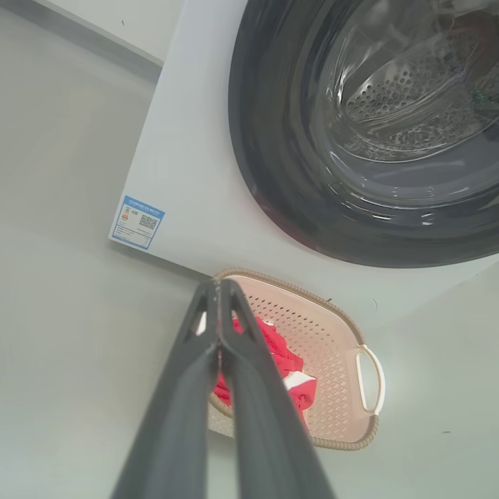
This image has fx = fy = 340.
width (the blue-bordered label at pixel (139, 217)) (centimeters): 6.9
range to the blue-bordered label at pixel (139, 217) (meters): 0.578
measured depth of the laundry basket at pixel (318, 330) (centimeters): 64.3
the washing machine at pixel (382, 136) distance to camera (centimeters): 44.9
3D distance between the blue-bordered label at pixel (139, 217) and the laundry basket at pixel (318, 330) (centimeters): 38.8
